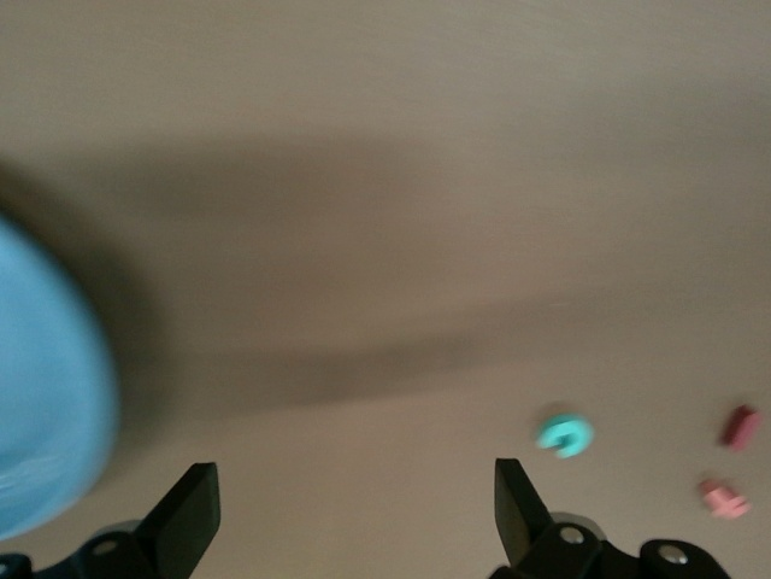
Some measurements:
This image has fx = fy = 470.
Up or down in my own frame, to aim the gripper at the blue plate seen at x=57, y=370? up
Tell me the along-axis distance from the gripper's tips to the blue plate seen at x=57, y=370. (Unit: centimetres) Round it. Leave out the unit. 5
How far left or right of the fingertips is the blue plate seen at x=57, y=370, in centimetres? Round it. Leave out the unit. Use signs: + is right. -15
